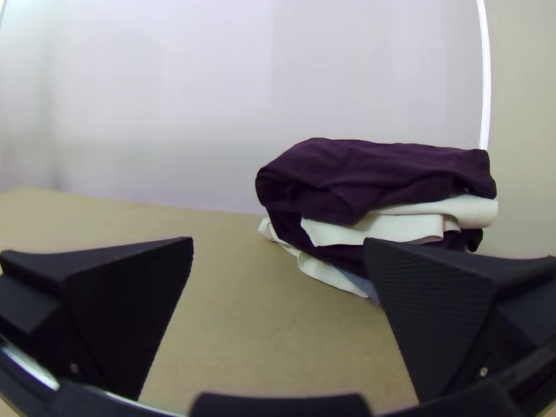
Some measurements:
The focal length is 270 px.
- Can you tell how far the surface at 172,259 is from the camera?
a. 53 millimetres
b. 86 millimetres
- b
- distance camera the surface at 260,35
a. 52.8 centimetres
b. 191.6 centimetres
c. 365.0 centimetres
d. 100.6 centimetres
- a
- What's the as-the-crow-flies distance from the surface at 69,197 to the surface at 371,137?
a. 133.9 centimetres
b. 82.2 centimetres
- b
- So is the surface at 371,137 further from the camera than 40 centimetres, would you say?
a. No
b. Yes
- b
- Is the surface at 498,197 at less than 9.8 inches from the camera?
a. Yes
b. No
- b
